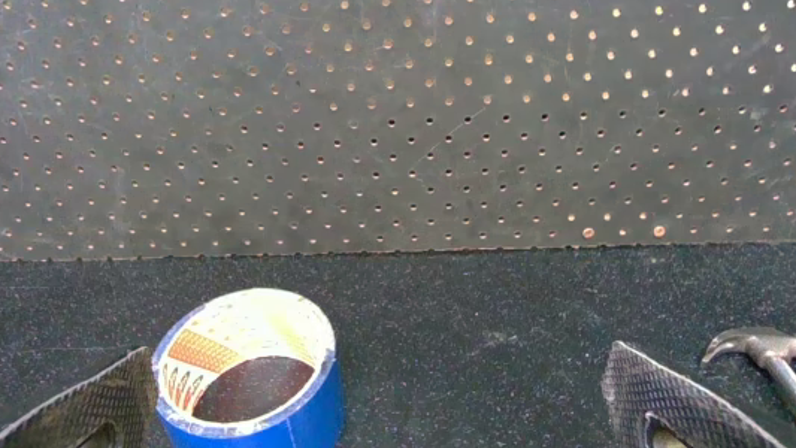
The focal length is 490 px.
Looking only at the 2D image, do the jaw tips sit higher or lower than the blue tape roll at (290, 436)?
higher
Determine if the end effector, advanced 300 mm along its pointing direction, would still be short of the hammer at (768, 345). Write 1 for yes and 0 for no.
0
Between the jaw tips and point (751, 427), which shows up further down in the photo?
point (751, 427)
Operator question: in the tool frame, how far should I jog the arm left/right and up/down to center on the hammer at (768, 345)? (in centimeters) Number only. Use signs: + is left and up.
-20.8, -11.9
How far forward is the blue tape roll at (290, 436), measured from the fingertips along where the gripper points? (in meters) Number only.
0.067
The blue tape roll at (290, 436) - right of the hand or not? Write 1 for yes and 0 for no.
0
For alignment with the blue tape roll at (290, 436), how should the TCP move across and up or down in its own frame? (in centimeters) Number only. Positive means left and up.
4.1, -12.0
